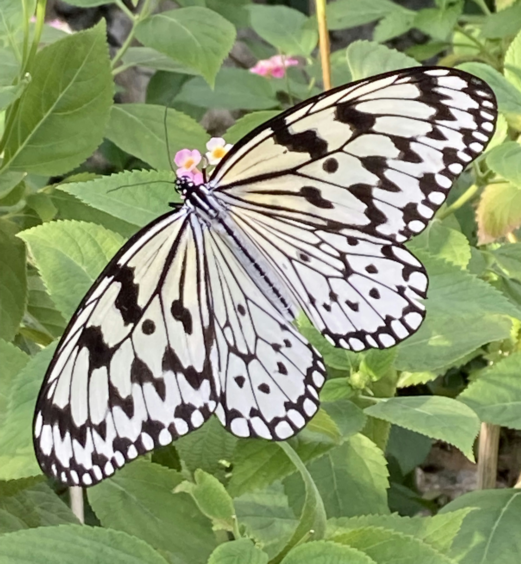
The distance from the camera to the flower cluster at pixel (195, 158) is 24.9 centimetres.
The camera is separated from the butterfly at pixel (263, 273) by 20.8 centimetres.
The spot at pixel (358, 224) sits 20.2 centimetres from the camera.
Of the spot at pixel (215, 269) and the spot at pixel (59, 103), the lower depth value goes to the spot at pixel (215, 269).
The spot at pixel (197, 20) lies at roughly 28.9 centimetres from the camera.
